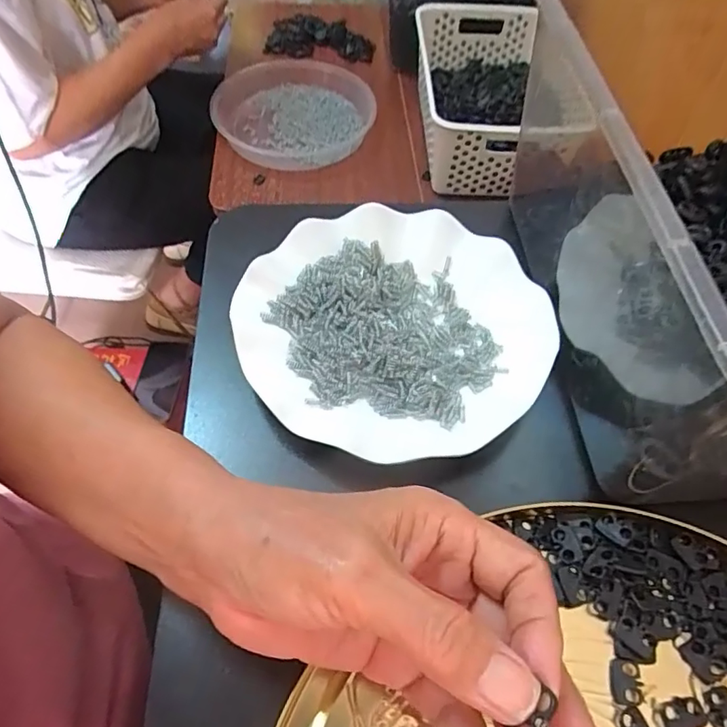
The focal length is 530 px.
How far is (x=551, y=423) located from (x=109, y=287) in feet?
2.70

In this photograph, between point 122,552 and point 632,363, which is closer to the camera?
point 122,552

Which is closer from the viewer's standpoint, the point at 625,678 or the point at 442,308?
the point at 625,678

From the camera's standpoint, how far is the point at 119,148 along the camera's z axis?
892 millimetres

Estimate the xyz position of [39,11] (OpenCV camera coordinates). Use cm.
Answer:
(-41.9, -45.5, 71.1)

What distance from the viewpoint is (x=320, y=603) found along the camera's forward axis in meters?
0.16

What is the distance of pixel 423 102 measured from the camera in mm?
841

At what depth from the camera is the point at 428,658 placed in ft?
0.49

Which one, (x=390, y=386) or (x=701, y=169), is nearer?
(x=390, y=386)

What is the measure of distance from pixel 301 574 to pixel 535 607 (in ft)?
0.25

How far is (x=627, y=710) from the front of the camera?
222 millimetres

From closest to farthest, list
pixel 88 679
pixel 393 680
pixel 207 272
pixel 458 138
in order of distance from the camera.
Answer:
1. pixel 393 680
2. pixel 88 679
3. pixel 207 272
4. pixel 458 138

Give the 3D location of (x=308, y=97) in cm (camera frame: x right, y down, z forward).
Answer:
(-8.5, -41.7, 84.9)

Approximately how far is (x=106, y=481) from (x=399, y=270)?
21.8 cm

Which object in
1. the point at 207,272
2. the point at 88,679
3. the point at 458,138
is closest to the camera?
the point at 88,679

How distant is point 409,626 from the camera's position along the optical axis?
0.15 m

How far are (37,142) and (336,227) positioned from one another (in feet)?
1.94

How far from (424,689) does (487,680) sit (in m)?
0.05

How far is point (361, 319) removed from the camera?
319 millimetres

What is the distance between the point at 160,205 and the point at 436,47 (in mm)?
533

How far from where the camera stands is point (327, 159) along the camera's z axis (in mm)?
761

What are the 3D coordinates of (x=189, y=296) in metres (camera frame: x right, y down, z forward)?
(-0.352, -0.134, 1.085)

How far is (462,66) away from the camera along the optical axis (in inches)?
35.26
